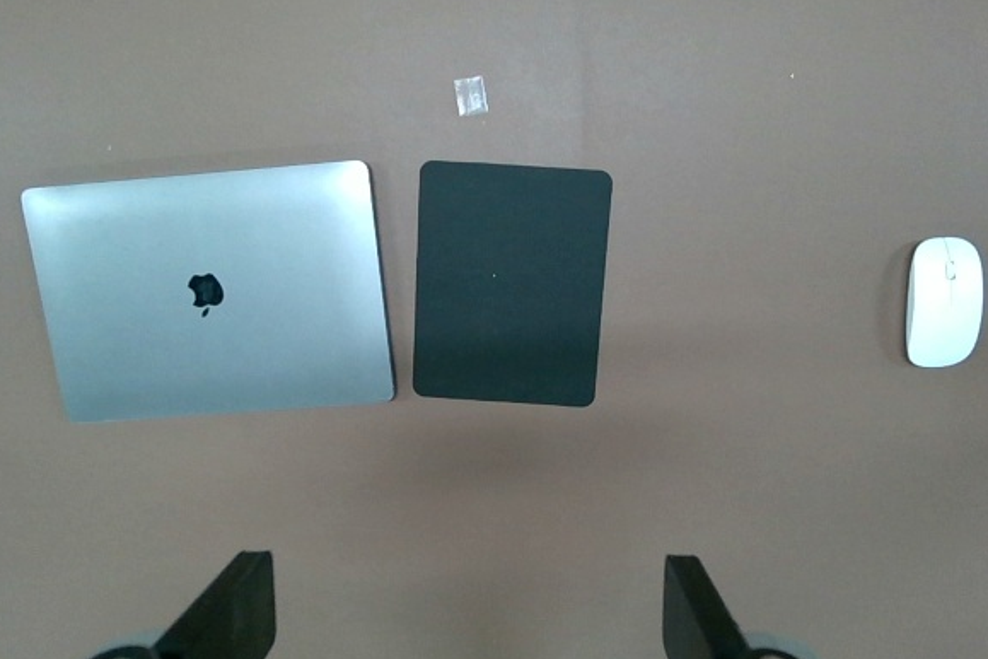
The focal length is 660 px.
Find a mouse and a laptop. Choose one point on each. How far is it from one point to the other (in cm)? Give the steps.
Mouse: at (946, 301), depth ≈ 55.1 cm
Laptop: at (212, 291), depth ≈ 57.6 cm
Offset across the image ≈ 62.7 cm
Depth offset = 57.6 − 55.1 = 2.5 cm
Straight-line distance = √(offset across the image² + depth offset²) = √(62.7² + 2.5²) = 62.7 cm
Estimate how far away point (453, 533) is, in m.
0.622
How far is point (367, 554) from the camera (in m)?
0.628
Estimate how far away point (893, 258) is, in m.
0.565
